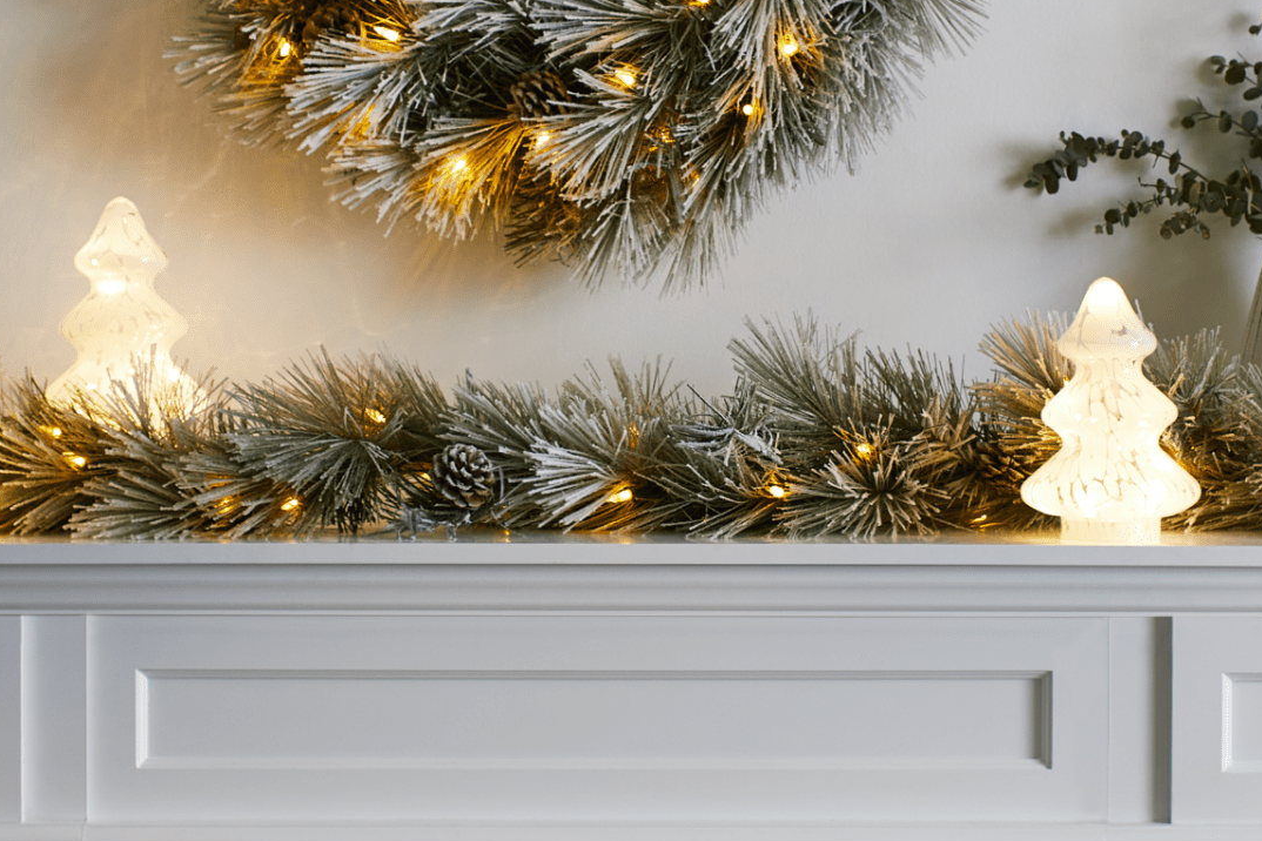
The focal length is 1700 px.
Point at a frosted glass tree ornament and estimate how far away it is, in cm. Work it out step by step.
Pixel: (1109, 432)
Endpoints: (1102, 280), (1115, 543)
Apparent span = √((1115 - 1102)² + (543 - 280)²) = 263 px
Real span ≈ 18.9 cm
Depth = focal length × real span / apparent span = 1700 × 18.9 / 263 = 122.2 cm
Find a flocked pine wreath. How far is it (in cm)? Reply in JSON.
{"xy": [555, 28], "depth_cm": 134.1}
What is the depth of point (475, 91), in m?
1.367
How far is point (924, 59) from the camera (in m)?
1.421
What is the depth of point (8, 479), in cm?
127.9
